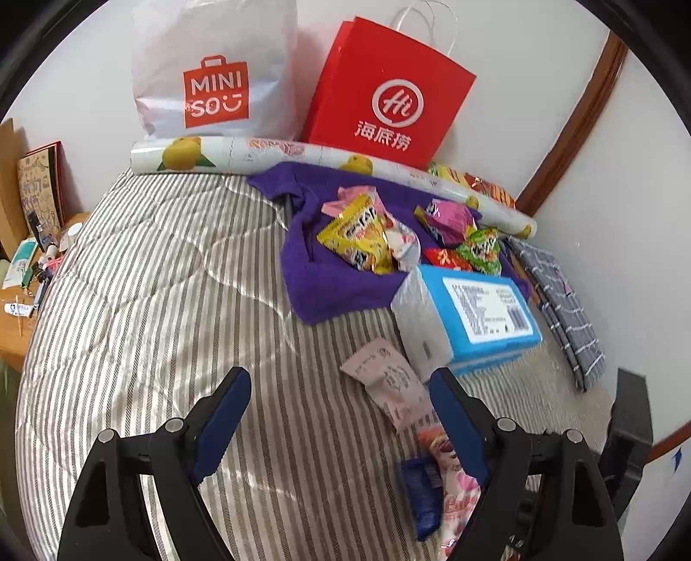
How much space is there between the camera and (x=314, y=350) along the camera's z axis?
20.5 centimetres

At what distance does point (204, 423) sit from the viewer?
69mm

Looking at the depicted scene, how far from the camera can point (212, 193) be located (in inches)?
11.32

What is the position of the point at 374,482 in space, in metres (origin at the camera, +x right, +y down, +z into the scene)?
(0.023, 0.126, 0.151)

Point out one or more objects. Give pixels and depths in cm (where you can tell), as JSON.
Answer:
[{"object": "red bag", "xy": [389, 91], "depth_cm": 30.4}, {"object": "roll", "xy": [328, 158], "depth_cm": 33.3}, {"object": "blue wrapper", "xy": [421, 492], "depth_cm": 13.2}, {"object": "snacks", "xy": [475, 184], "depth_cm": 55.5}, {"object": "tabletop", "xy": [17, 328]}, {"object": "pink wrapper", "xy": [458, 496], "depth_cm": 11.6}]

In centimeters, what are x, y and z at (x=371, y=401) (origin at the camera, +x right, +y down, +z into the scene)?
(2.3, 7.8, 19.2)

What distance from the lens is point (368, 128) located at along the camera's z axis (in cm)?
35.8

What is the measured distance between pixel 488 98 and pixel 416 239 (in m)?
0.490

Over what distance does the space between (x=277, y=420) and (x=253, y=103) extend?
362 millimetres

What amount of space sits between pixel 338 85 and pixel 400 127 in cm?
12.4

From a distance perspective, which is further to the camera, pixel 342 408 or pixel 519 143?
pixel 519 143

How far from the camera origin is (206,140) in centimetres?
26.8

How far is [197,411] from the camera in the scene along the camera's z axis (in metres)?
0.074

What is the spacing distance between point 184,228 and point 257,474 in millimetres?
241

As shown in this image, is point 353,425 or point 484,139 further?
point 484,139

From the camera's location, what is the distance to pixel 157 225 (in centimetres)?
23.0

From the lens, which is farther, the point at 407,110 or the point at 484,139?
the point at 484,139

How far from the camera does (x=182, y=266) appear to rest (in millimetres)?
211
